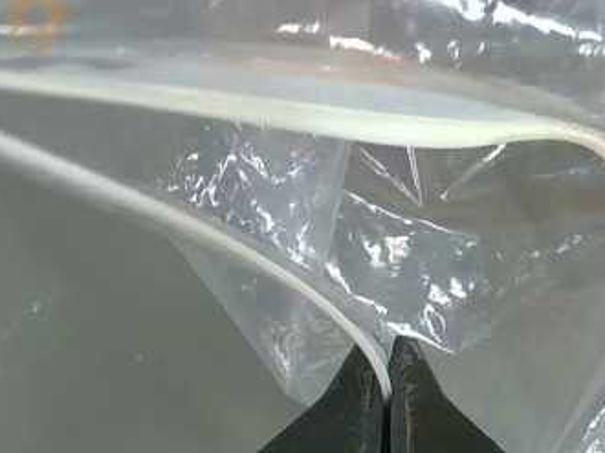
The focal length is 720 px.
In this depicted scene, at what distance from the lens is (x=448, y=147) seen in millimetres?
221

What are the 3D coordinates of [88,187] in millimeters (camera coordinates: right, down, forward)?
(-58, -10, 204)

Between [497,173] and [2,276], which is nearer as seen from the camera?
[2,276]

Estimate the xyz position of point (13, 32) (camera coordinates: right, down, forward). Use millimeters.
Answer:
(-75, -51, 200)

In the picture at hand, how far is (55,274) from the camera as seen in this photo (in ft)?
0.66

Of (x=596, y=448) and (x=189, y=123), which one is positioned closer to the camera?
(x=189, y=123)

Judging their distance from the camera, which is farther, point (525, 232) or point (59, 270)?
point (525, 232)

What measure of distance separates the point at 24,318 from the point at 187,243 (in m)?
0.05

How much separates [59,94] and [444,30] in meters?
0.11

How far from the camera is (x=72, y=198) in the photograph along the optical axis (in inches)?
8.00

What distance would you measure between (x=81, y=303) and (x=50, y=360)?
0.67 inches

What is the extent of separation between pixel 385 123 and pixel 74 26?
89 mm

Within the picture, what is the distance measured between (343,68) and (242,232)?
0.06 m

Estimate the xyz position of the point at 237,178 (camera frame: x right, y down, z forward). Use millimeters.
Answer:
(-18, -14, 213)

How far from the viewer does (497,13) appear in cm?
22.3

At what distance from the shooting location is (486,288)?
226mm

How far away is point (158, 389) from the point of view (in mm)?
205

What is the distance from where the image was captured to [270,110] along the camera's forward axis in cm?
20.9

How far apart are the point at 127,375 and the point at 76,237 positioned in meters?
0.04

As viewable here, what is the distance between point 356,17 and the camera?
21.8 cm

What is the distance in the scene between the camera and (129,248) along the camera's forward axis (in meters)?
0.21
